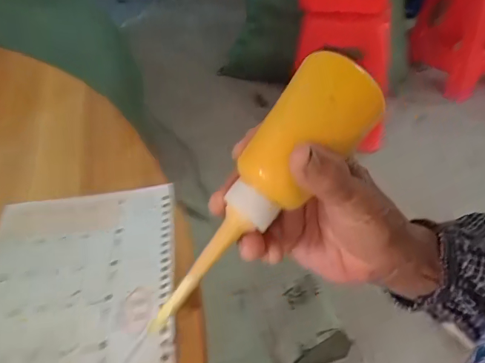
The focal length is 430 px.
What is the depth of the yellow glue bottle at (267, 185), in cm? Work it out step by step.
Opposite edges: (342, 55), (153, 332)
Physical size ≈ 18.4 cm
Size in pixels = √((342 − 153)² + (332 − 55)²) = 335 px
Depth = focal length × physical size ÷ size in pixels = 430 × 18.4 ÷ 335 = 23.6 cm
